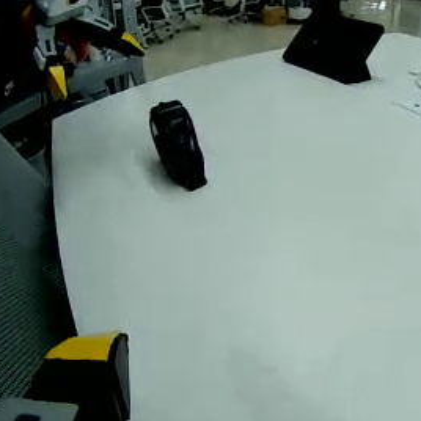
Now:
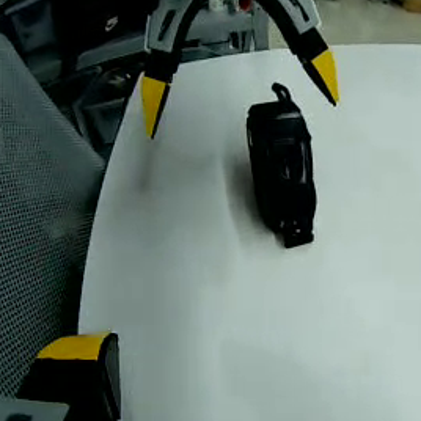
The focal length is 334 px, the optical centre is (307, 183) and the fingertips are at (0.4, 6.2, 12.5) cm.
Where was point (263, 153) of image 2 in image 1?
[164, 132]
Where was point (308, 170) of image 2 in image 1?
[194, 138]
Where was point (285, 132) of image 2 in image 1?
[175, 116]
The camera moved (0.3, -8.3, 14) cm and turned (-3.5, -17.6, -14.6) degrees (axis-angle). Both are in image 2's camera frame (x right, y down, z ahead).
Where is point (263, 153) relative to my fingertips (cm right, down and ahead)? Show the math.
Same point in image 1: (164, 132)
Lens distortion: too large to triangulate
Depth ≈ 23.8 cm
Right of the camera = (x − centre x) × depth ÷ focal length = (263 − 307) × 23.8 ÷ 334 = -3.1 cm
Down from the camera = (y − centre y) × depth ÷ focal length = (153 − 183) × 23.8 ÷ 334 = -2.1 cm
Offset = (right, down, depth) − fingertips = (-3.1, -2.1, 23.8) − (0.4, 6.2, 12.5) = (-3.5, -8.3, 11.3) cm
If I closed now, would that point be between the fingertips? no
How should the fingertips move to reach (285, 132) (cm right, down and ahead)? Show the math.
Same point in image 1: (175, 116)
Lens distortion: too large to triangulate
Depth ≈ 23.8 cm
Right of the camera = (x − centre x) × depth ÷ focal length = (285 − 307) × 23.8 ÷ 334 = -1.6 cm
Down from the camera = (y − centre y) × depth ÷ focal length = (132 − 183) × 23.8 ÷ 334 = -3.6 cm
Offset = (right, down, depth) − fingertips = (-1.6, -3.6, 23.8) − (0.4, 6.2, 12.5) = (-2.0, -9.8, 11.3) cm
If I closed now, would that point be between the fingertips? no
